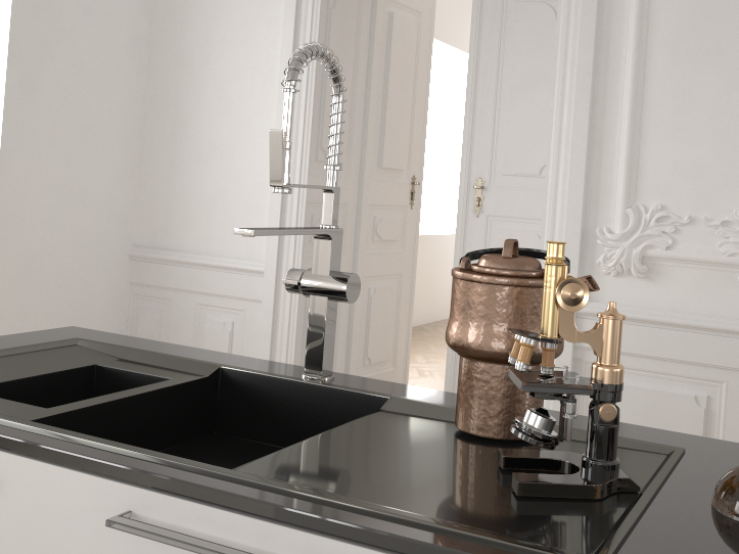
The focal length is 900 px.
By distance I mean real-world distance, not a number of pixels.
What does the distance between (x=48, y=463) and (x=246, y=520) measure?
294 mm

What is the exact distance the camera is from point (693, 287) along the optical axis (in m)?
3.57

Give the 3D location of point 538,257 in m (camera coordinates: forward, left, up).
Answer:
(1.41, -0.27, 0.03)

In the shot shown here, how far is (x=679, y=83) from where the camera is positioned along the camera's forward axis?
11.6 feet

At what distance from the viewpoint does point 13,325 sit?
4310 mm

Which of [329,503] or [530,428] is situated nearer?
[329,503]

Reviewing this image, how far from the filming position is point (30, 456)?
1.17 m

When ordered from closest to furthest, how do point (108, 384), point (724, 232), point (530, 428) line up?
point (530, 428) → point (108, 384) → point (724, 232)

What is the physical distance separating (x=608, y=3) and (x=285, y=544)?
321cm

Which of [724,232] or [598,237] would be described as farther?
[598,237]

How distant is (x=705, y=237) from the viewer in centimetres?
353

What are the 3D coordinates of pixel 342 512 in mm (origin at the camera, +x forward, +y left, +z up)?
(982, 27, -245)

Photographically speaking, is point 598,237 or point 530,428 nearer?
point 530,428

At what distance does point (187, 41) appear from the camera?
470cm

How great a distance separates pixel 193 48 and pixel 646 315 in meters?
2.66

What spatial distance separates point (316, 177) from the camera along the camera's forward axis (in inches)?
179

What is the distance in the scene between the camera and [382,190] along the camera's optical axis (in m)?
5.08

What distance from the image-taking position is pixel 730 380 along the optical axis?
352 centimetres

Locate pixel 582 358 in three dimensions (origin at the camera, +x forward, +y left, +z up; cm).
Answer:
(379, -89, -34)

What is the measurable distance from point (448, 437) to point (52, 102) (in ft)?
11.7

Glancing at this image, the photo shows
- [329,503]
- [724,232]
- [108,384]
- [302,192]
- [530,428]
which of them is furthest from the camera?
[302,192]

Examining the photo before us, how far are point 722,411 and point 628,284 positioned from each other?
606mm

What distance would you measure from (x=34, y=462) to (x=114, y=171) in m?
3.76
